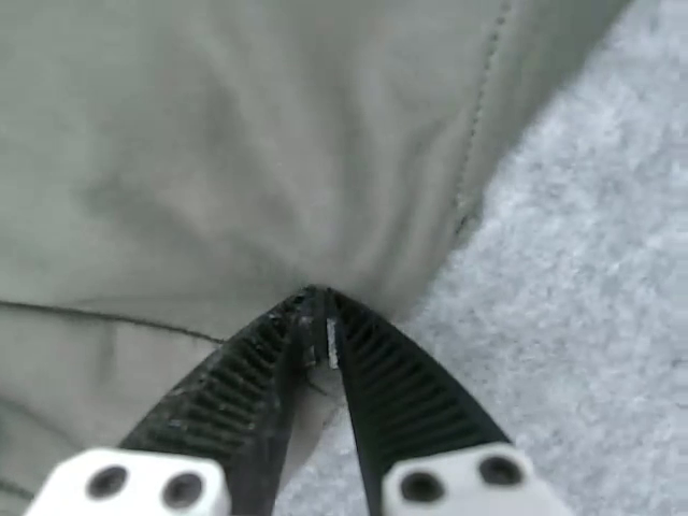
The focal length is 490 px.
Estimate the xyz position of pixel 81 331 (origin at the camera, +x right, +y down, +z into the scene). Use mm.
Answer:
(-66, 21, 127)

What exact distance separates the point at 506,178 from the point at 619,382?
7.3 centimetres

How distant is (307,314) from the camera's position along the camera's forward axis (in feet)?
0.398

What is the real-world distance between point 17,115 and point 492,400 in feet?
0.461

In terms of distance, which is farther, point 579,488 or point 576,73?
point 579,488

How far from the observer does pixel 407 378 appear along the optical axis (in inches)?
3.88

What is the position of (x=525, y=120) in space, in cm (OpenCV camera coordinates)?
(4.4, -3.1, 11.5)

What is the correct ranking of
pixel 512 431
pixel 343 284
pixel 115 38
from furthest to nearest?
pixel 512 431 → pixel 343 284 → pixel 115 38

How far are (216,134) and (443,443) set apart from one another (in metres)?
0.081

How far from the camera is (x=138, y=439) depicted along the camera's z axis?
0.084m

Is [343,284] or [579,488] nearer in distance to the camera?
[343,284]

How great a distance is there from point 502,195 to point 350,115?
4.2 centimetres

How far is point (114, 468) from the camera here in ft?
0.249

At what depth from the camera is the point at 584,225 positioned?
12.5 cm

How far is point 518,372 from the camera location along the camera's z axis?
0.138 m

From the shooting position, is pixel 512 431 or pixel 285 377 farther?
pixel 512 431

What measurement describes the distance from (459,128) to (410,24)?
2.5 cm

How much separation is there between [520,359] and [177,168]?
10.4 centimetres

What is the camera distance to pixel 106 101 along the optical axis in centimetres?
10.9

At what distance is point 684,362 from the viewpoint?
0.468ft

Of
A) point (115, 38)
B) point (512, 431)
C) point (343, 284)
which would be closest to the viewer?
point (115, 38)

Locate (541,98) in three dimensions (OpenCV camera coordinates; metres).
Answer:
(0.047, -0.035, 0.113)

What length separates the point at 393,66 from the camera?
0.108 metres
